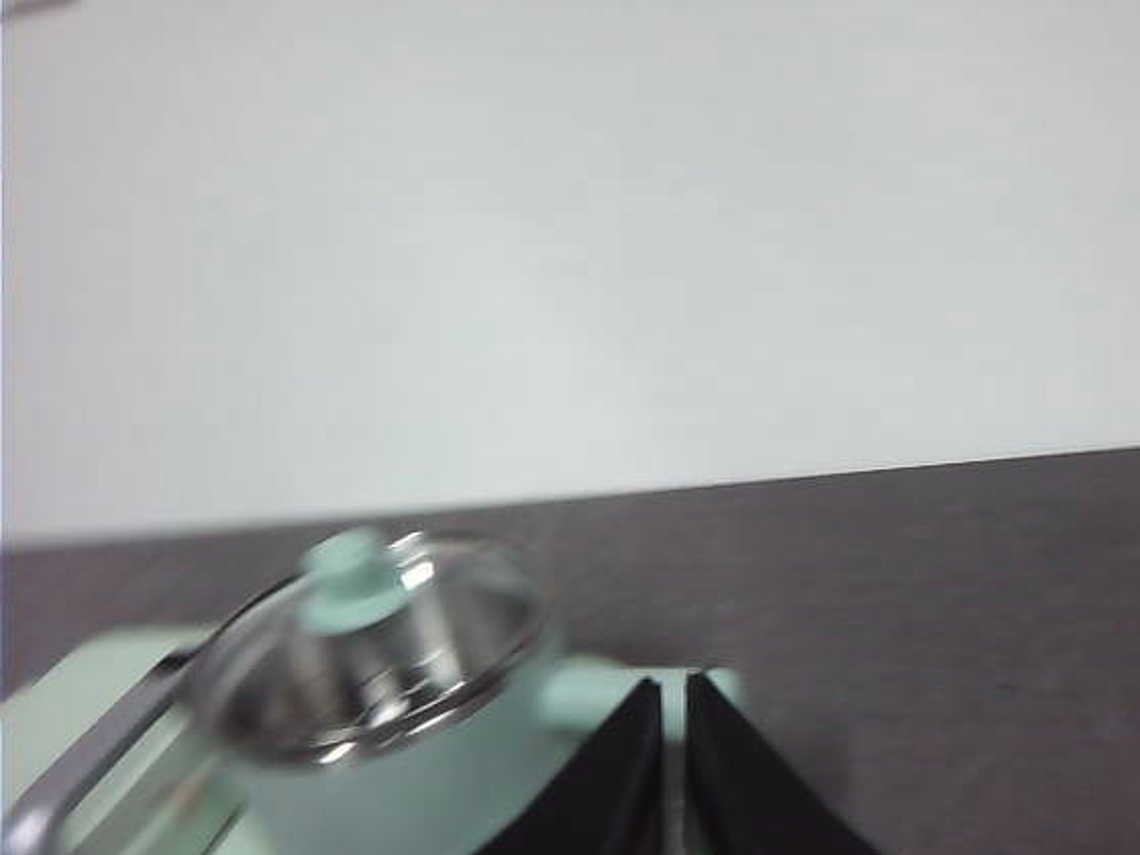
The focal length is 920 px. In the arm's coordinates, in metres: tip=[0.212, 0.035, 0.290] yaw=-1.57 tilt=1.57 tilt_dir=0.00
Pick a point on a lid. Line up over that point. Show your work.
Lid: pixel (396, 637)
Going straight down, the gripper lands: below the image
Offset right in the image ≈ -0.153 m
Offset up in the image ≈ 0.261 m
Image right, in the arm's axes = (cos(yaw), sin(yaw)) = (cos(-1.57), sin(-1.57)) = (0.001, -1.000)
Image up, in the arm's axes = (-sin(yaw), cos(yaw)) = (1.000, 0.001)
Move = offset right · image right + offset up · image up = -0.153 · (0.001, -1.000) + 0.261 · (1.000, 0.001) = (0.261, 0.153) m
New position = tip + move = (0.212, 0.035) + (0.261, 0.153) = (0.473, 0.188) m
Length of the move = √(0.261² + 0.153²) = 0.303 m
Lined up already (within 0.02 m)? 0.303 ≥ 0.02, so no
